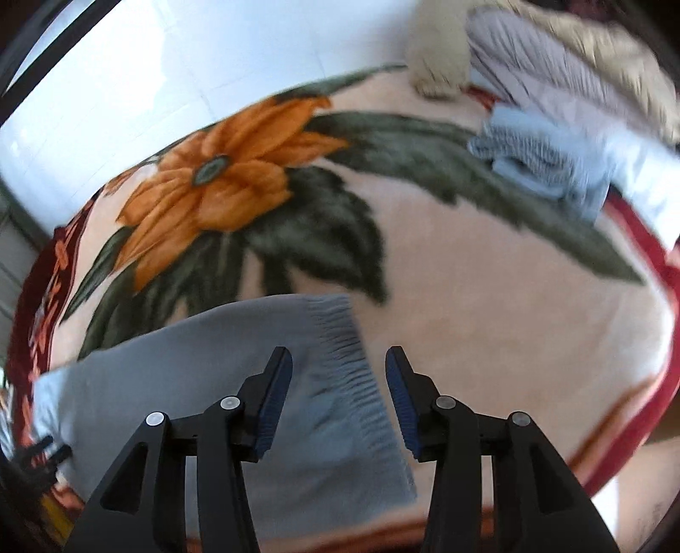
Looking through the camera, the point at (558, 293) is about 15.4 centimeters away.
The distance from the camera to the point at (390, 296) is 17.6 centimeters.
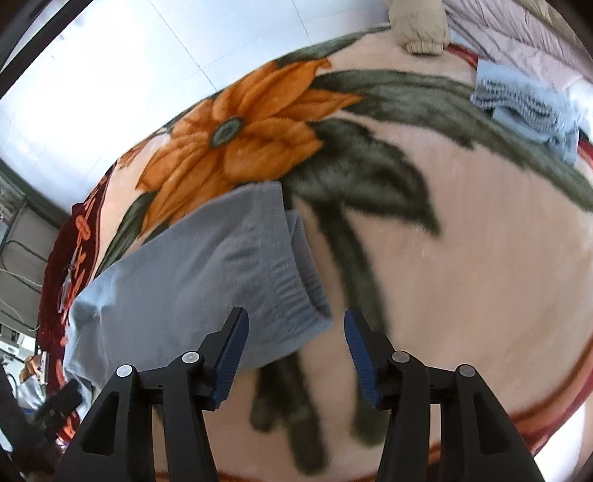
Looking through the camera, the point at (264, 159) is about 28.6 centimeters away.
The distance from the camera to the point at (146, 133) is 61.4 centimeters.
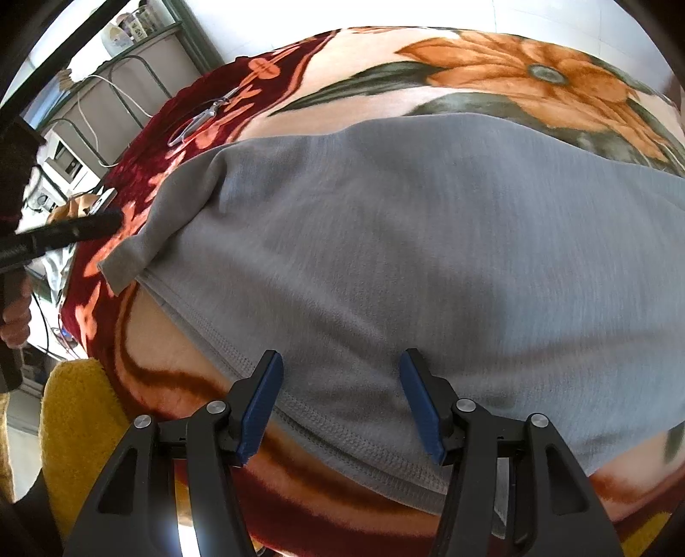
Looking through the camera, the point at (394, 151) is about 14.0 centimeters away.
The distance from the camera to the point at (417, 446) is 9.4 centimeters.
